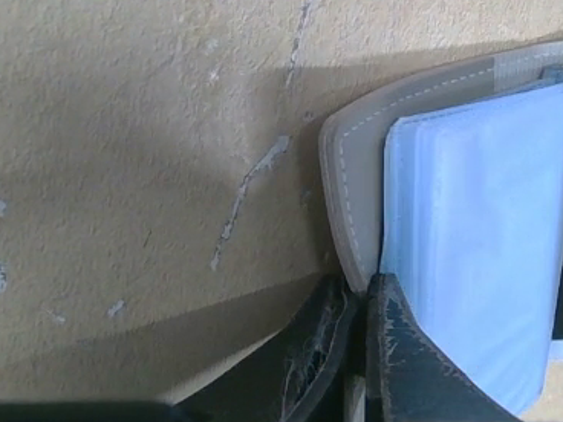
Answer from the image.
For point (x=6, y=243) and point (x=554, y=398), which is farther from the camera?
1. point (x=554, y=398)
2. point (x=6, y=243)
1
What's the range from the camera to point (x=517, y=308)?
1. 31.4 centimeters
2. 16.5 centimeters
2
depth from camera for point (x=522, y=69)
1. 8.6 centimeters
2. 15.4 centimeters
2
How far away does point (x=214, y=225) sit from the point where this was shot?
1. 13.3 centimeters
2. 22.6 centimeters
1
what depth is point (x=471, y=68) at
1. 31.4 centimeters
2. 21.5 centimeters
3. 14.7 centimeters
3
